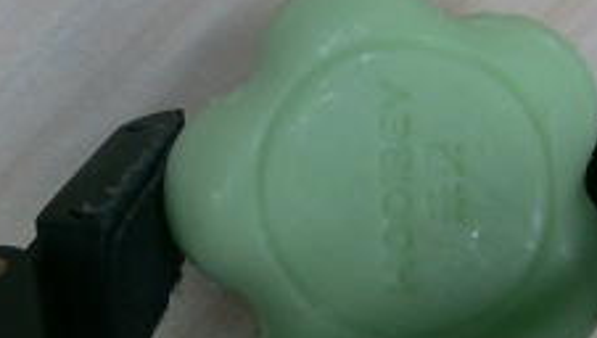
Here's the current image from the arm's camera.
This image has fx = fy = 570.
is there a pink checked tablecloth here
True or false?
false

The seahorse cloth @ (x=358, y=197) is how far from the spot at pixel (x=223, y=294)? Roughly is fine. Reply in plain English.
I can't spot any seahorse cloth.

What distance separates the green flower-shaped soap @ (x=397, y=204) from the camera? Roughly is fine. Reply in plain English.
The camera is 0.07 m from the green flower-shaped soap @ (x=397, y=204).

